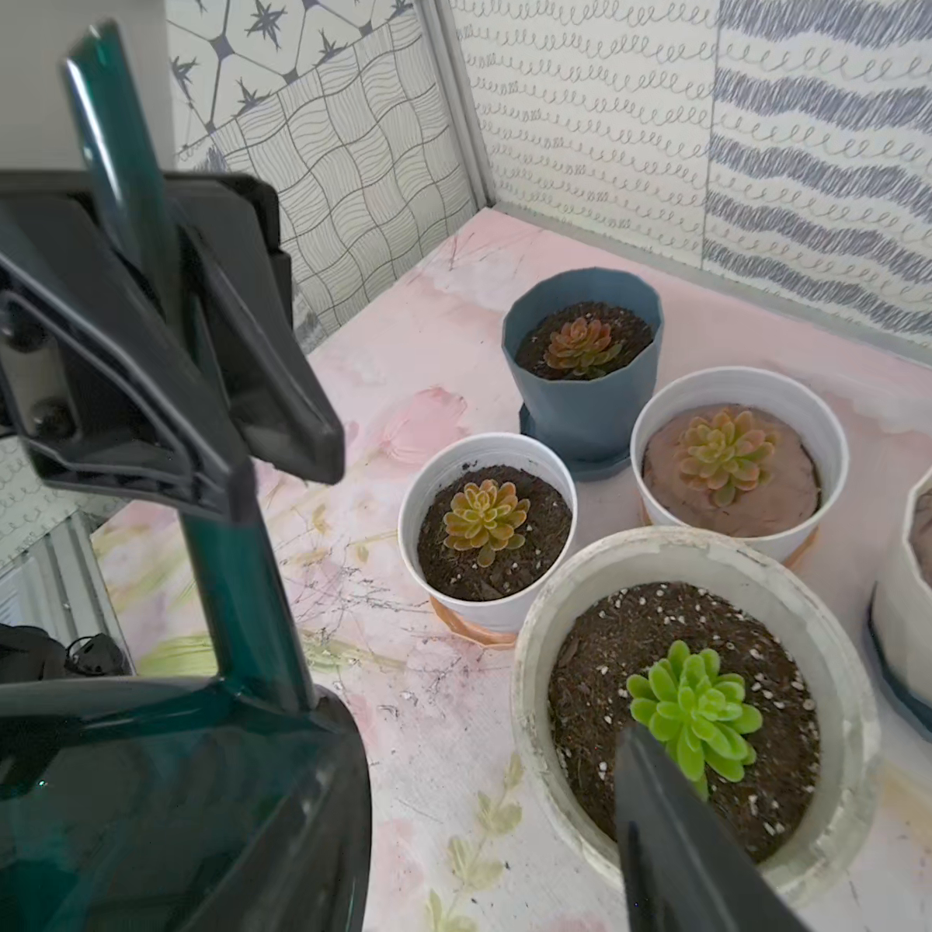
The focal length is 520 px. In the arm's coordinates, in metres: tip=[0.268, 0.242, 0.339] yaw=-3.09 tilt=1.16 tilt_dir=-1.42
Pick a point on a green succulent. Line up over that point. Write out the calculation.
Green succulent: pixel (697, 709)
Where the gripper would land: (573, 847)
Gap right in the image ≈ 0.066 m
Gap up in the image ≈ 0.052 m
Image right, in the arm's axes = (cos(yaw), sin(yaw)) = (cos(-3.09), sin(-3.09)) = (-0.999, -0.052)
Image up, in the arm's axes = (-sin(yaw), cos(yaw)) = (0.052, -0.999)
Move = gap right · image right + gap up · image up = 0.066 · (-0.999, -0.052) + 0.052 · (0.052, -0.999) = (-0.063, -0.055) m
Target = tip + move = (0.268, 0.242) + (-0.063, -0.055) = (0.205, 0.187) m
Length of the move = √((-0.063)² + (-0.055)²) = 0.084 m
Lined up to begin with (within 0.02 m)? 0.084 ≥ 0.02, so no
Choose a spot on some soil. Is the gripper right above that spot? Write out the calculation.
Soil: pixel (599, 646)
Where the gripper would land: (573, 847)
Gap right in the image ≈ 0.022 m
Gap up in the image ≈ 0.093 m
Image right, in the arm's axes = (cos(yaw), sin(yaw)) = (cos(-3.09), sin(-3.09)) = (-0.999, -0.052)
Image up, in the arm's axes = (-sin(yaw), cos(yaw)) = (0.052, -0.999)
Move = gap right · image right + gap up · image up = 0.022 · (-0.999, -0.052) + 0.093 · (0.052, -0.999) = (-0.017, -0.094) m
Target = tip + move = (0.268, 0.242) + (-0.017, -0.094) = (0.251, 0.148) m
Length of the move = √((-0.017)² + (-0.094)²) = 0.096 m
Lined up (within 0.02 m)? 0.096 ≥ 0.02, so no
